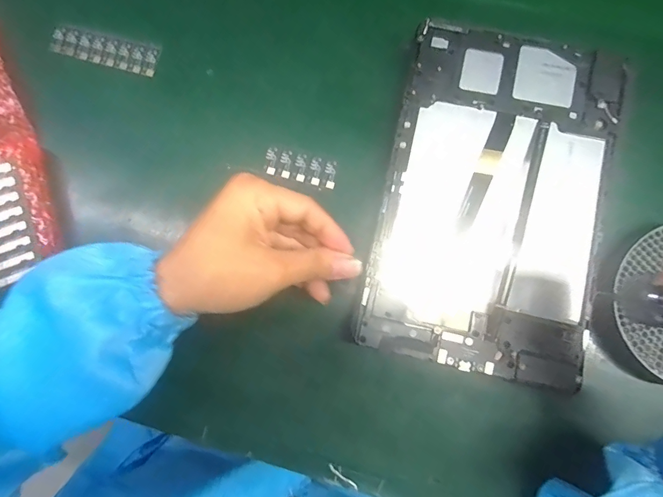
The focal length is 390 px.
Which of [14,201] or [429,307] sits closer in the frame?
[429,307]

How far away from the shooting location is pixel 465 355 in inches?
10.16

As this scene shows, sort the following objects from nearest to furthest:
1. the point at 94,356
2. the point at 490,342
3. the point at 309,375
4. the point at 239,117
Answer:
the point at 94,356
the point at 490,342
the point at 309,375
the point at 239,117

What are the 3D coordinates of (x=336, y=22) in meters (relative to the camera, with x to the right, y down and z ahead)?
(0.004, -0.185, 0.319)

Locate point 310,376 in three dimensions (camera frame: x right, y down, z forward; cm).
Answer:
(-1.6, 9.6, 29.2)

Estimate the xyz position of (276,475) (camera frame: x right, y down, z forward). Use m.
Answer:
(-0.046, 0.191, 0.329)

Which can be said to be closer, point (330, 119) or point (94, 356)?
point (94, 356)

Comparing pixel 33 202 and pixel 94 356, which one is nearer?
pixel 94 356

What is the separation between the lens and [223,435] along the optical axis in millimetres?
283

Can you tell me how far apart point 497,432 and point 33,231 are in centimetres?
36.8

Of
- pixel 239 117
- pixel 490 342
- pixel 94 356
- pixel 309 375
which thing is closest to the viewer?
pixel 94 356

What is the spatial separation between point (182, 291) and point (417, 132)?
0.626 ft

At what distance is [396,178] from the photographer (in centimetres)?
27.8

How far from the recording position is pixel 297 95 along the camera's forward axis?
320 mm

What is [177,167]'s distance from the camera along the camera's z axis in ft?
1.047

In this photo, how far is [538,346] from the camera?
256 mm

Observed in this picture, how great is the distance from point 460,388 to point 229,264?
0.188 m

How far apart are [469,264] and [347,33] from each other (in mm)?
208

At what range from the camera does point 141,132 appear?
12.50 inches

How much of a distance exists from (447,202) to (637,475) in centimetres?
18.0

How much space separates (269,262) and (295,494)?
21.5 cm

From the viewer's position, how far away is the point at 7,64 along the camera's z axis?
0.320 metres

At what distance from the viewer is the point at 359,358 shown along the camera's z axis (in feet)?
0.952
